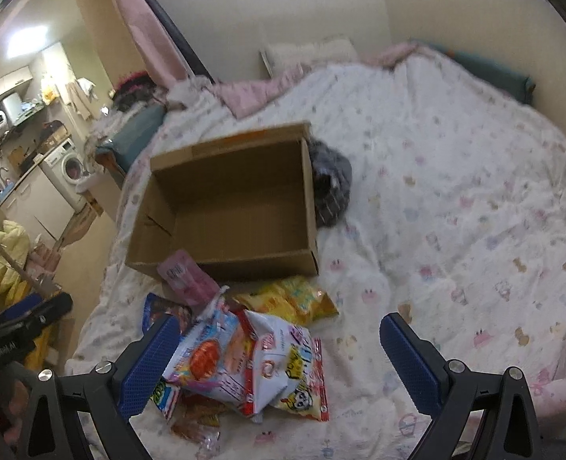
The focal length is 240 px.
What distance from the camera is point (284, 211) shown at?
0.414 m

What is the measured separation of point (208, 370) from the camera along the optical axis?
17.0 centimetres

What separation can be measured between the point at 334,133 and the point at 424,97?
0.401 metres

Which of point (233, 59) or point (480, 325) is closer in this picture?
point (480, 325)

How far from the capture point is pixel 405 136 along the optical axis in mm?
497

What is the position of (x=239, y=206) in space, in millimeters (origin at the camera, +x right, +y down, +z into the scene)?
(-79, -42, 441)

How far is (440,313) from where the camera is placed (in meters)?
0.239

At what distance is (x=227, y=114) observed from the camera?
863 mm

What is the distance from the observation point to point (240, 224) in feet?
1.382

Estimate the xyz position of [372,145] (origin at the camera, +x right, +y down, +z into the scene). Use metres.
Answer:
(0.204, -0.196, 0.513)

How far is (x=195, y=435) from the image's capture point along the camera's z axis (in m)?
0.191

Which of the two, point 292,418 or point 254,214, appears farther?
point 254,214

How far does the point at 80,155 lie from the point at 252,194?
310.1 centimetres

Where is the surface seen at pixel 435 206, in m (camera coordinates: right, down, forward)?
(0.251, -0.043, 0.347)

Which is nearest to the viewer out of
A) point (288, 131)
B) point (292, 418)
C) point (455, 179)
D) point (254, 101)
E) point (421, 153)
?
point (292, 418)

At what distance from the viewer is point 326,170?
16.30 inches

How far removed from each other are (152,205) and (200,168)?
0.112m

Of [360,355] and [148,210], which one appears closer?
[360,355]

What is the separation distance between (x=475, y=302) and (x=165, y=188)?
1.779 ft

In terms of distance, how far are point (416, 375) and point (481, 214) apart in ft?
1.253

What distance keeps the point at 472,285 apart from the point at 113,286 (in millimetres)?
639

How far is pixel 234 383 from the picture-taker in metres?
0.183

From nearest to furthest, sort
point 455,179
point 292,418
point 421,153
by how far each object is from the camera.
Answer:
point 292,418 → point 455,179 → point 421,153
